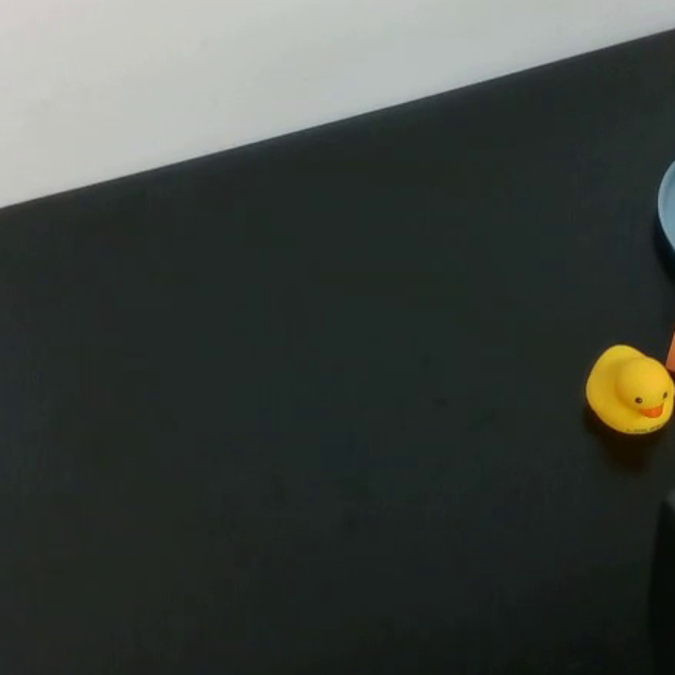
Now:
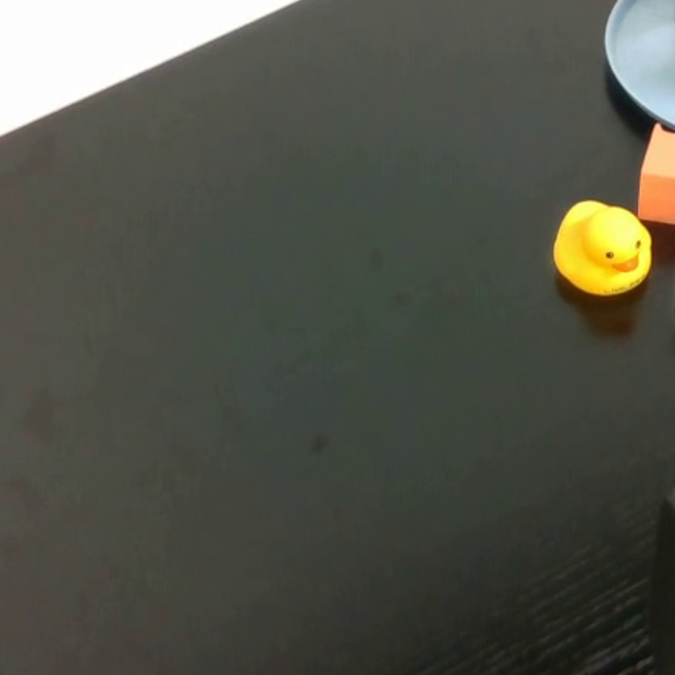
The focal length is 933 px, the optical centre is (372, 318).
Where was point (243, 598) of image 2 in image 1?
[262, 655]
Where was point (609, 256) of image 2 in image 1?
[638, 401]
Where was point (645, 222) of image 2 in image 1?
[672, 373]
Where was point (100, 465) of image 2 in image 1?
[148, 507]
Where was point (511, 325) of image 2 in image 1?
[538, 445]
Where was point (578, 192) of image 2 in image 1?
[616, 334]
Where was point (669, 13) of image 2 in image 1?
out of view
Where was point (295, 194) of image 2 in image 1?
[358, 287]
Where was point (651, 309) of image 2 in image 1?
[666, 454]
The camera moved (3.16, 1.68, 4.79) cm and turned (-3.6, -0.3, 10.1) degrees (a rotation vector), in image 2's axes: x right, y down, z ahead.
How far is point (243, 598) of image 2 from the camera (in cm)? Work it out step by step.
In image 1: (262, 655)
Lens distortion: small
Without the rotation = (262, 655) rotated by (3.6, 0.3, -10.1) degrees = (324, 603)
Shift in x = 324 - 243 = 81 px
Pixels from centre = 324 - 372 = -48 px
Depth = (focal length * move right - pixels from centre * move ahead) / shift = (933 * 3.16 - (-48) * 4.79) / 81 = (2948.28 - (-229.92)) / 81 = 3178.2 / 81 = 39.2 cm
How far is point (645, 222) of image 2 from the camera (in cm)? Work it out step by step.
In image 1: (672, 373)
Lens distortion: small
Without the rotation = (672, 373) rotated by (3.6, 0.3, -10.1) degrees = (677, 261)
Shift in y = 261 - 222 = 39 px
Pixels from centre = 261 - 318 = -57 px
Depth = (focal length * move down - pixels from centre * move ahead) / shift = (933 * 1.68 - (-57) * 4.79) / 39 = (1567.44 - (-273.03)) / 39 = 1840.47 / 39 = 47.2 cm
